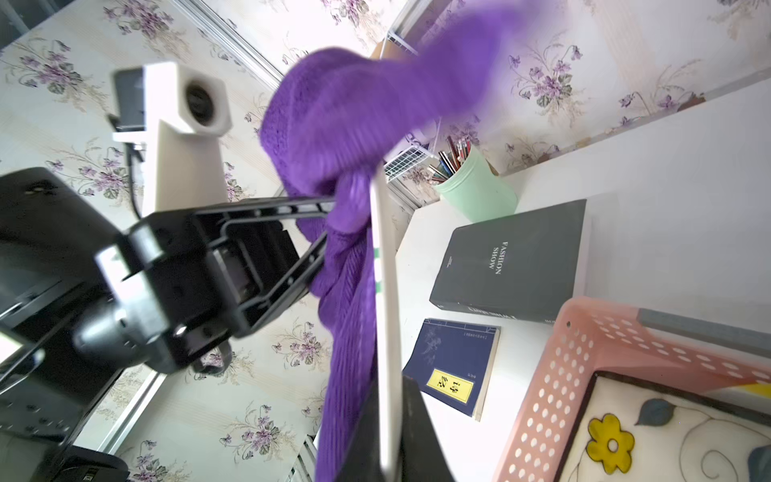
width across the black book at pixel <512, 270>: 7.1 inches
lens-to-black book at pixel <512, 270> distance: 17.4 inches
